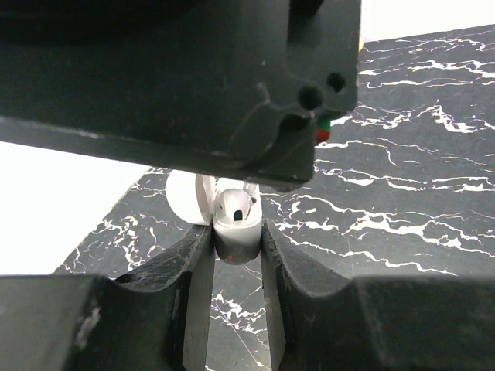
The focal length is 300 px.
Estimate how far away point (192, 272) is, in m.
0.082
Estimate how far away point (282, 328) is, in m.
0.065
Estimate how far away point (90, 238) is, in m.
0.465
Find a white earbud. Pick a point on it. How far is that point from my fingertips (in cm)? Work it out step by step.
Where the fingertips would meet: at (238, 226), depth ≈ 14.9 cm
White earbud: at (234, 201), depth ≈ 12.6 cm
Forward = object depth - fingertip depth = 12.6 - 14.9 = -2.3 cm
Right of the fingertips ≈ -0.1 cm
Down from the fingertips ≈ -1.3 cm
Straight-line distance = √(forward² + right² + down²) = √((-2.3)² + (-0.1)² + (-1.3)²) = 2.6 cm
